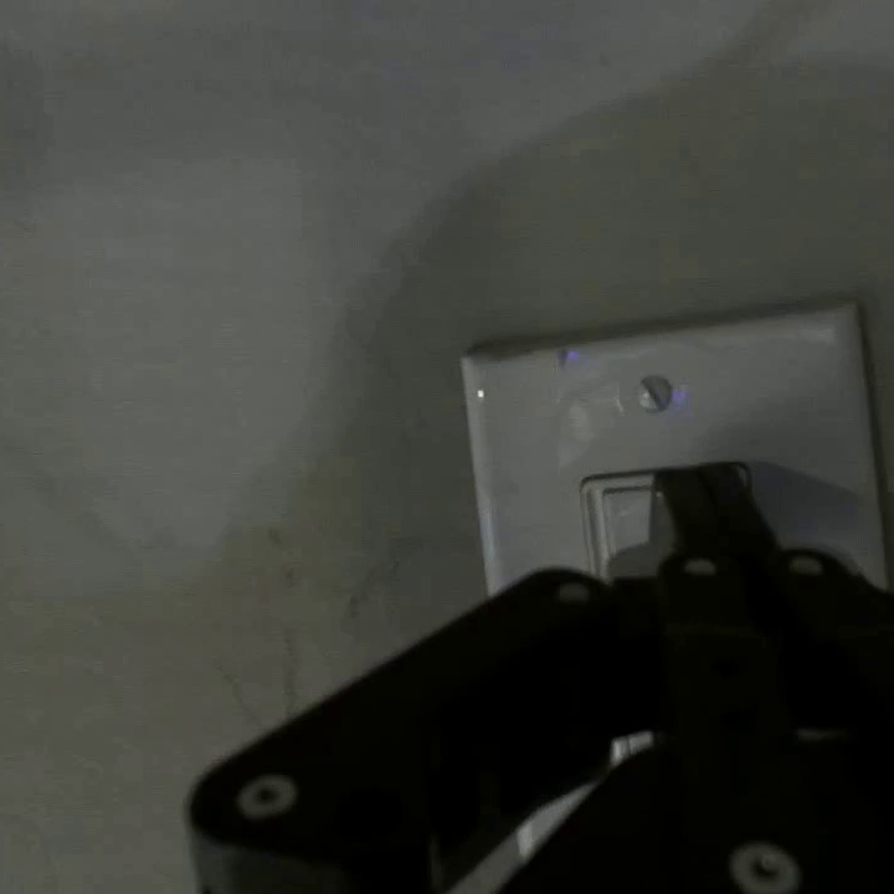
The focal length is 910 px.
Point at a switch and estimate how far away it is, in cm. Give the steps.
Position in the image: (560, 436)
Endpoints: (474, 477), (877, 441)
Apparent size = sqrt((877 - 474)^2 + (477 - 441)^2) = 405 px
Actual size ≈ 8.1 cm
Distance = focal length * actual size / apparent size = 910 * 8.1 / 405 = 18.2 cm
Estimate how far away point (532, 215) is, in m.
0.19
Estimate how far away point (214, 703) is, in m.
0.21
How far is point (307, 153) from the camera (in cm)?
20.7
